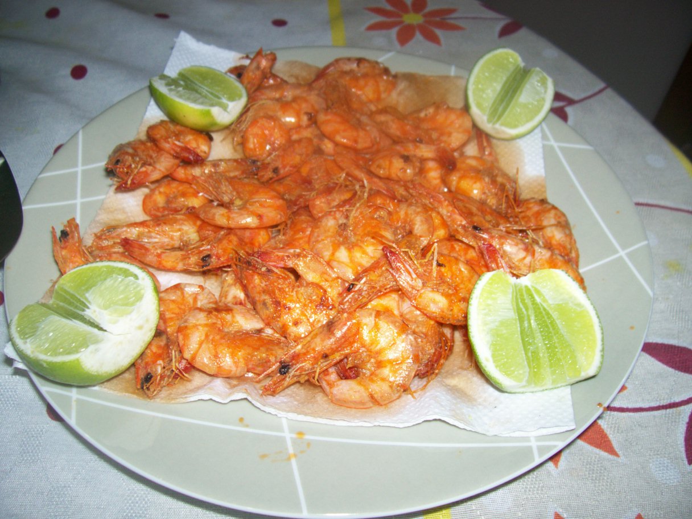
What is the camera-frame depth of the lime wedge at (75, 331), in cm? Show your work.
Opposite edges: (10, 323), (157, 323)
Physical span across the view ~ 5.4 cm
Apparent span = 157 - 10 = 147 px
Focal length ~ 680 px
Depth = focal length * physical span / apparent span = 680 * 5.4 / 147 = 25.0 cm
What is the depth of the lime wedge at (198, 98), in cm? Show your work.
Opposite edges: (149, 80), (242, 111)
Physical span across the view ~ 5.1 cm
Apparent span = sqrt((242 - 149)**2 + (111 - 80)**2) = 98 px
Depth = focal length * physical span / apparent span = 680 * 5.1 / 98 = 35.4 cm
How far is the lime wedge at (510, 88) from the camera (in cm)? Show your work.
Opposite edges: (510, 48), (510, 139)
Physical span across the view ~ 4.7 cm
Apparent span = 139 - 48 = 91 px
Depth = focal length * physical span / apparent span = 680 * 4.7 / 91 = 35.1 cm
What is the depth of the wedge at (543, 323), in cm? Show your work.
Opposite edges: (467, 330), (602, 330)
Physical span across the view ~ 5.0 cm
Apparent span = 602 - 467 = 135 px
Depth = focal length * physical span / apparent span = 680 * 5.0 / 135 = 25.2 cm
